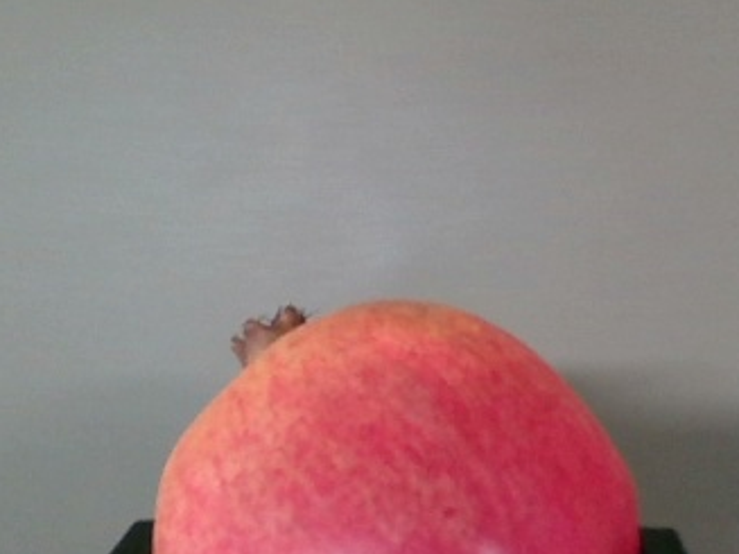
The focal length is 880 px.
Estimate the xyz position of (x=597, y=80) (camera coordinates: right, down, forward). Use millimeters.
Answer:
(72, -62, 269)

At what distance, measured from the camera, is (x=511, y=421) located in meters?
0.132

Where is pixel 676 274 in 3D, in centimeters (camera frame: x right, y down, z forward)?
(9.5, -0.1, 26.2)

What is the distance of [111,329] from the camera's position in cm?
29.5

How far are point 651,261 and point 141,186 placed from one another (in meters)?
0.166

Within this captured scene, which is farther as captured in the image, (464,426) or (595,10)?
(595,10)

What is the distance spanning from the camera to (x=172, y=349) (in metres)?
0.291

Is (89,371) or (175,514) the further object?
(89,371)

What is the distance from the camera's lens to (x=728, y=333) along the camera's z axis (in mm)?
258

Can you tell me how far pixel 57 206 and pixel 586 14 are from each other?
7.25 inches

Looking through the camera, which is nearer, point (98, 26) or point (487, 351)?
point (487, 351)

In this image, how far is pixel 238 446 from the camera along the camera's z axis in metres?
0.134

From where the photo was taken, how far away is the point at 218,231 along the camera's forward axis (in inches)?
11.42

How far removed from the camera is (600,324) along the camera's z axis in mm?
266

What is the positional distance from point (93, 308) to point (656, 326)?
0.180m

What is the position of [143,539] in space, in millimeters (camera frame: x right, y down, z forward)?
(-36, 43, 150)

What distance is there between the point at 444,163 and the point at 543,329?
0.200 feet

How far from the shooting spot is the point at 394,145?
0.281 metres

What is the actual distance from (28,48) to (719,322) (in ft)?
0.800

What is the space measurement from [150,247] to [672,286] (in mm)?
167

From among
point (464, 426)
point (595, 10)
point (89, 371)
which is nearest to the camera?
point (464, 426)

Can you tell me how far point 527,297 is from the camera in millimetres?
271

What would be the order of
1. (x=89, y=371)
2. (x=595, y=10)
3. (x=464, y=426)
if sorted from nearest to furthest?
(x=464, y=426) → (x=595, y=10) → (x=89, y=371)
